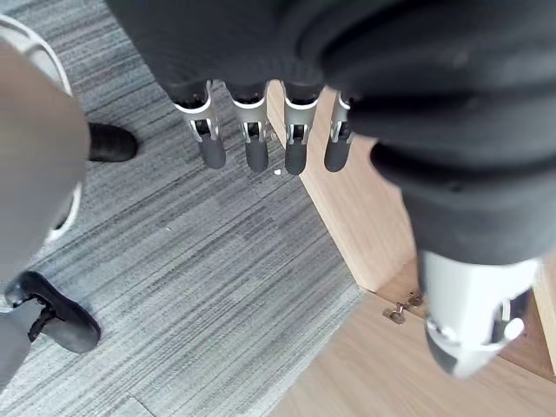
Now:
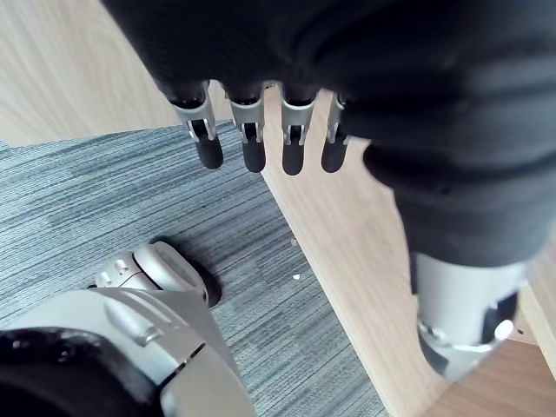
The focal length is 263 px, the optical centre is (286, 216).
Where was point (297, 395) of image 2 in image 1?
[282, 275]
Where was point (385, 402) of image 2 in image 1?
[355, 275]
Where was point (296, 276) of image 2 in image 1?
[277, 172]
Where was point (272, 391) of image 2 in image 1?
[260, 273]
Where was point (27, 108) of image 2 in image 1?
out of view
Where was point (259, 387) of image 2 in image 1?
[248, 270]
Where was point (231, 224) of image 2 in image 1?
hidden
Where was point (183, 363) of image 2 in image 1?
moved
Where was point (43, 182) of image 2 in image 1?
out of view
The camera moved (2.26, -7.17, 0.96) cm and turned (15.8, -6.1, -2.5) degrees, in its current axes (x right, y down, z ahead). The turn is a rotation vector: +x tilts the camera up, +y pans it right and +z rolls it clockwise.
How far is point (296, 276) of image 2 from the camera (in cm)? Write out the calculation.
Same point in image 1: (277, 172)
Lens distortion: small
Corrected for the turn = (277, 172) rotated by (-15.8, 6.1, 2.5) degrees = (305, 245)
Parallax in y = 245 - 276 = -31 px
Pixels from centre = 245 - 216 = 29 px
Depth = (focal length * move down - pixels from centre * move ahead) / parallax = (263 * (-7.17) - 29 * 0.96) / (-31) = (-1885.71 - 27.84) / (-31) = -1913.55 / (-31) = 61.7 cm
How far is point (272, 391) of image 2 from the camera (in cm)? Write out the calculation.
Same point in image 1: (260, 273)
Lens distortion: small
Corrected for the turn = (260, 273) rotated by (-15.8, 6.1, 2.5) degrees = (283, 355)
Parallax in y = 355 - 391 = -36 px
Pixels from centre = 355 - 216 = 139 px
Depth = (focal length * move down - pixels from centre * move ahead) / parallax = (263 * (-7.17) - 139 * 0.96) / (-36) = (-1885.71 - 133.44) / (-36) = -2019.15 / (-36) = 56.1 cm
